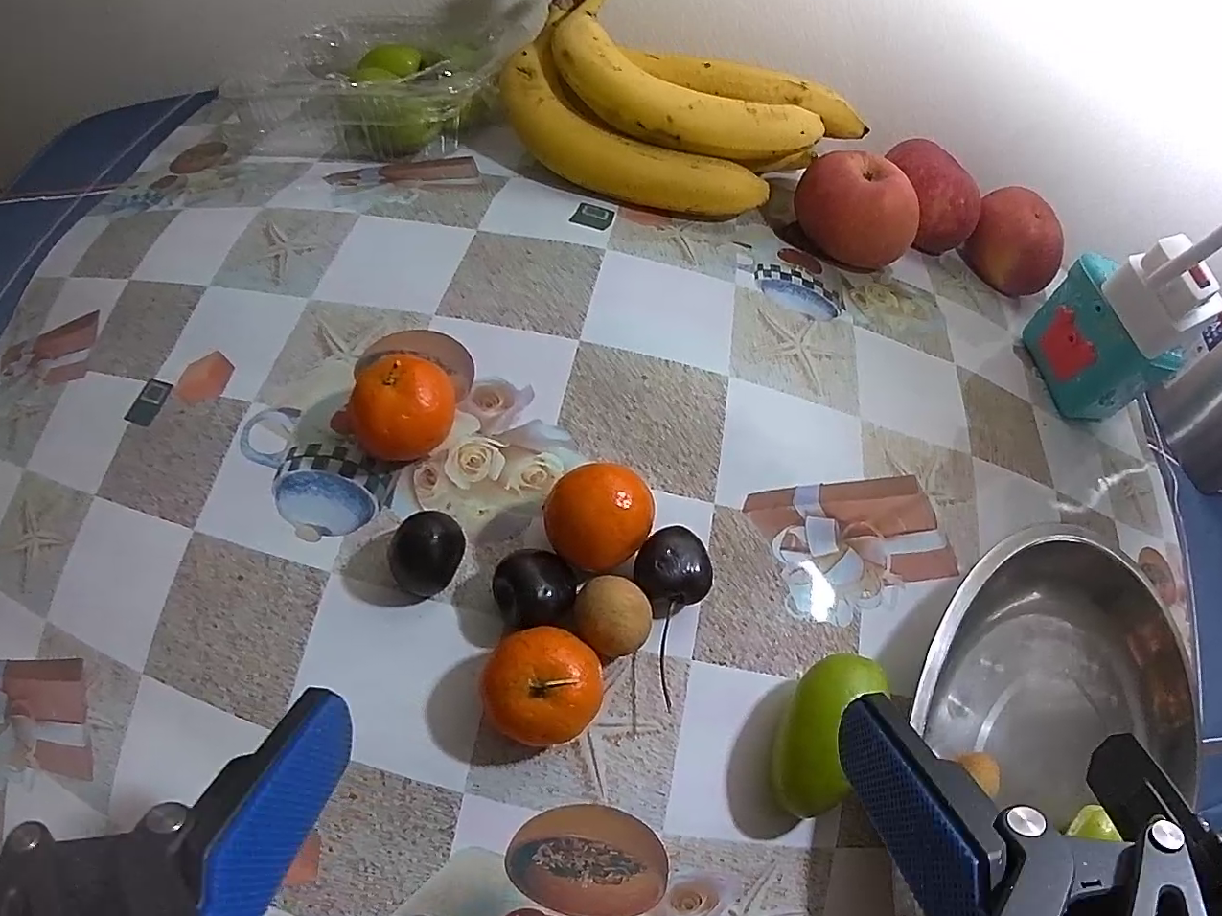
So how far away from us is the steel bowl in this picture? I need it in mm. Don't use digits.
two hundred fourteen millimetres

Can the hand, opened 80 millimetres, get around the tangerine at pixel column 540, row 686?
yes

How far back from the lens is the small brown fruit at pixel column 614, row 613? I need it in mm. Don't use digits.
one hundred eighty-one millimetres

